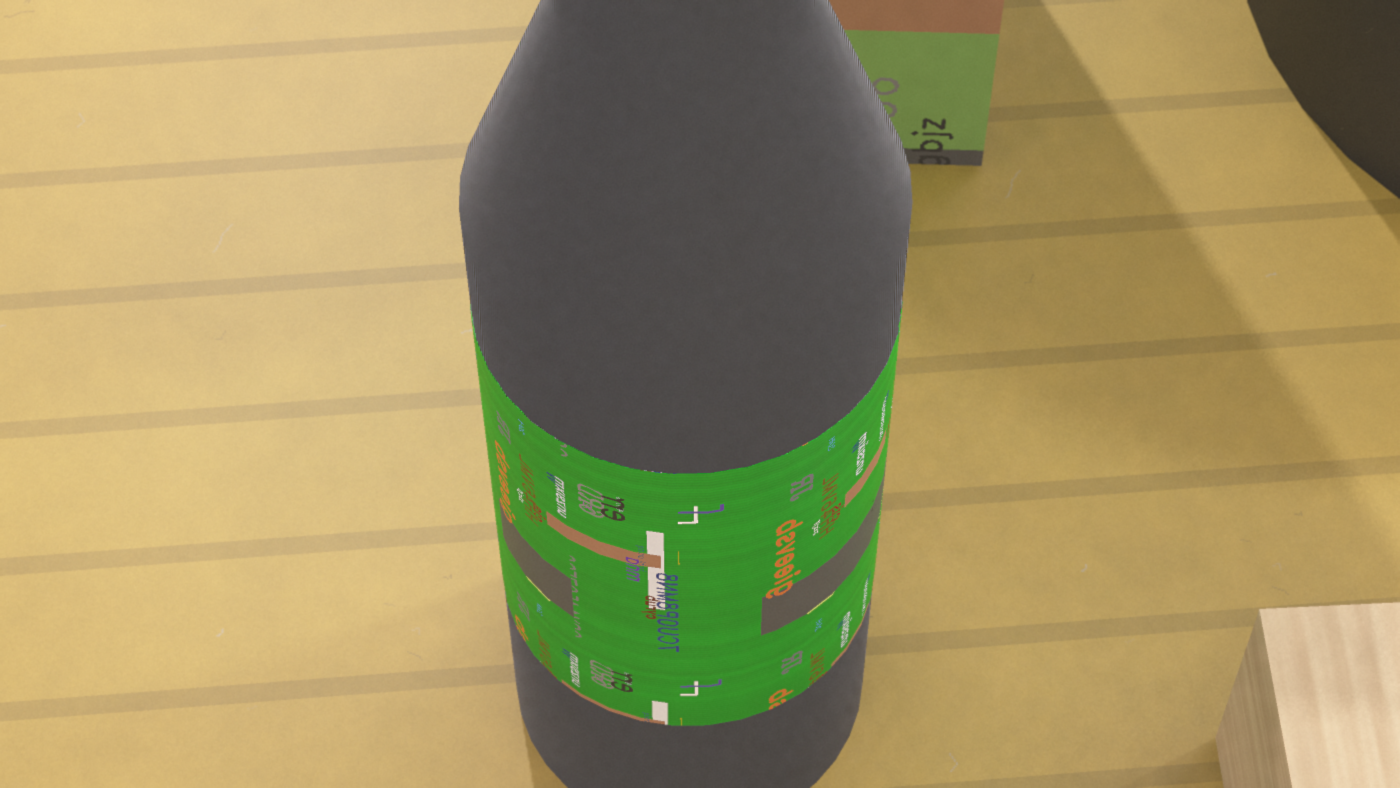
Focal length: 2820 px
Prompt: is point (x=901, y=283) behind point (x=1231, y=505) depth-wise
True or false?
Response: false

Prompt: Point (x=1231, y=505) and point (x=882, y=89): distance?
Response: Just about 101 mm.

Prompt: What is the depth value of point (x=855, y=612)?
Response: It's 440 mm away.

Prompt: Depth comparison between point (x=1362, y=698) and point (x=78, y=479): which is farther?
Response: point (x=78, y=479)

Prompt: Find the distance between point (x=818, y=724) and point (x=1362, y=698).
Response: Approximately 86 mm.

